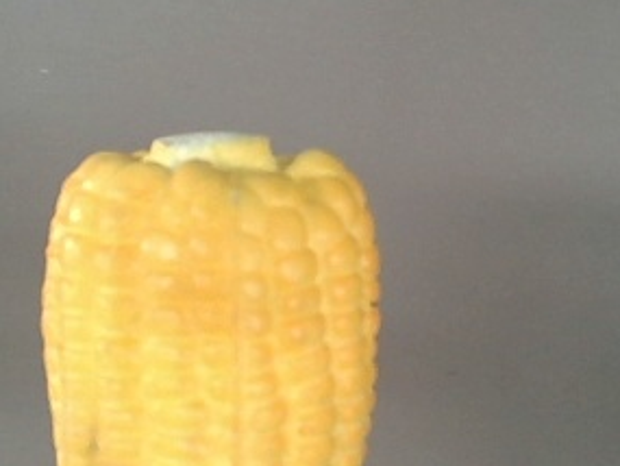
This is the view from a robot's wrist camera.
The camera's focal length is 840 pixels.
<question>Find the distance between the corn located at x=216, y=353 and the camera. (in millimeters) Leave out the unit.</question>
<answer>115</answer>
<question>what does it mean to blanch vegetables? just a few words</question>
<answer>boil briefly, then chill in ice water</answer>
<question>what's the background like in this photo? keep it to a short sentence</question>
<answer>it's a plain, dull grey backdrop.</answer>
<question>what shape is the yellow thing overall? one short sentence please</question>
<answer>it's roughly cylindrical, with a bumpy surface and rounded shoulders at the top.</answer>
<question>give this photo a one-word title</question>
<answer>corn</answer>
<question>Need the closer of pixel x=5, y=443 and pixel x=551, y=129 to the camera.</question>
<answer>pixel x=551, y=129</answer>
